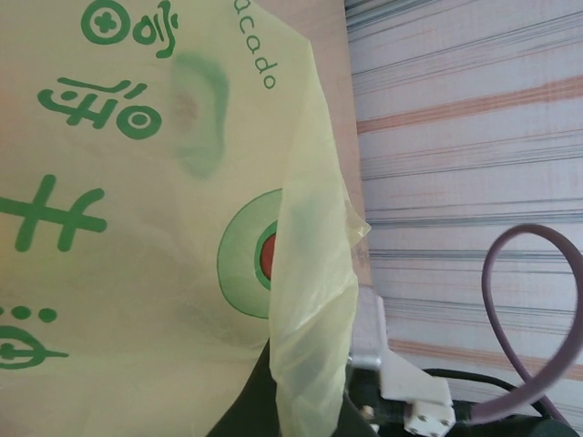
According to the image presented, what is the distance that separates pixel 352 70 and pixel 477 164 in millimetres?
334

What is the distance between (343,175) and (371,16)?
35.8 cm

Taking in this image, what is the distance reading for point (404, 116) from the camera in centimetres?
75.3

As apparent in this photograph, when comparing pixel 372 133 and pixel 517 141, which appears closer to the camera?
pixel 517 141

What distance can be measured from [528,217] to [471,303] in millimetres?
212

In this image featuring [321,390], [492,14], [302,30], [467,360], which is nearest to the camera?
[321,390]

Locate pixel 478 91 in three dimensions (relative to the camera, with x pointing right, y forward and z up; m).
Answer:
(0.365, 0.674, 0.239)

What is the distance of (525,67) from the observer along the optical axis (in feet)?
2.065

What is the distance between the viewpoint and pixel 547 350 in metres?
0.693

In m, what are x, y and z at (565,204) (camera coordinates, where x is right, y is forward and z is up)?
(0.501, 0.634, 0.021)

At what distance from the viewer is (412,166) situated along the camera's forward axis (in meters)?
0.762

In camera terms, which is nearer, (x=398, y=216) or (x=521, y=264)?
(x=521, y=264)

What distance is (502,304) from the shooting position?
28.26 inches

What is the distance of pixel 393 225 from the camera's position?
806 mm

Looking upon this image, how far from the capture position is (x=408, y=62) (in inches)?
28.68

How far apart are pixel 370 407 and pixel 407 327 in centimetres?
75.0

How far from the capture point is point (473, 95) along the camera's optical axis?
26.75 inches

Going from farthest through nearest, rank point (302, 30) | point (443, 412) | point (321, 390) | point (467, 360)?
1. point (467, 360)
2. point (302, 30)
3. point (443, 412)
4. point (321, 390)

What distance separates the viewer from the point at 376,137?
0.791m

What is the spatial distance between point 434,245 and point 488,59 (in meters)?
0.376

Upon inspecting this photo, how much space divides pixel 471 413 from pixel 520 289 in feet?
2.196

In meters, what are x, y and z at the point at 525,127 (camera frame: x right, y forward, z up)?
(0.436, 0.645, 0.164)

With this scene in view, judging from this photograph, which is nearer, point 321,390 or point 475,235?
point 321,390
